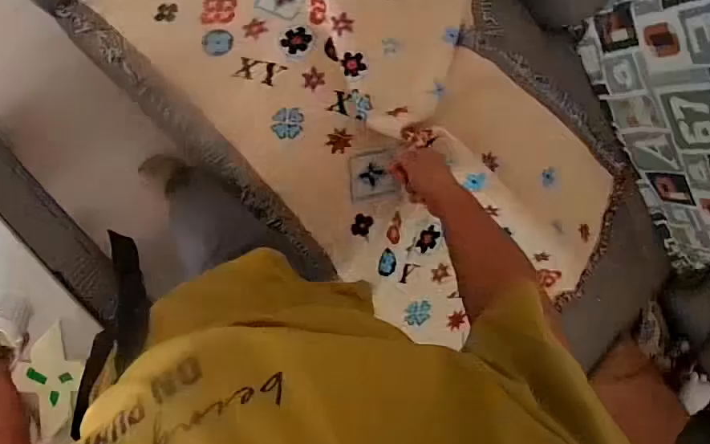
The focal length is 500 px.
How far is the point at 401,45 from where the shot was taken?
0.833 m

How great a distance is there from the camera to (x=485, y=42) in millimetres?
902

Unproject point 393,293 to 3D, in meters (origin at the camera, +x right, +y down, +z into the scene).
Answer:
(0.077, 0.135, 0.942)

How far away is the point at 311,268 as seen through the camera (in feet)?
2.959

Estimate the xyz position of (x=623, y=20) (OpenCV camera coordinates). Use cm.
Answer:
(61.4, -40.3, 89.1)

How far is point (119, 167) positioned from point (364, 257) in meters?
0.674

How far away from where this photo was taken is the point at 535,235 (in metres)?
0.968

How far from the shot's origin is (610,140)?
1.052 metres

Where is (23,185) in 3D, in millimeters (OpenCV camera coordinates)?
(-698, -80, 881)

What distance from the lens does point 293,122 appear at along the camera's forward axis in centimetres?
84.5

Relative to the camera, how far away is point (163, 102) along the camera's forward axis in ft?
2.624

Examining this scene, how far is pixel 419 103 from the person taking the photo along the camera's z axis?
0.806 metres

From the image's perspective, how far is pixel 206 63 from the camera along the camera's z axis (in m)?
0.806
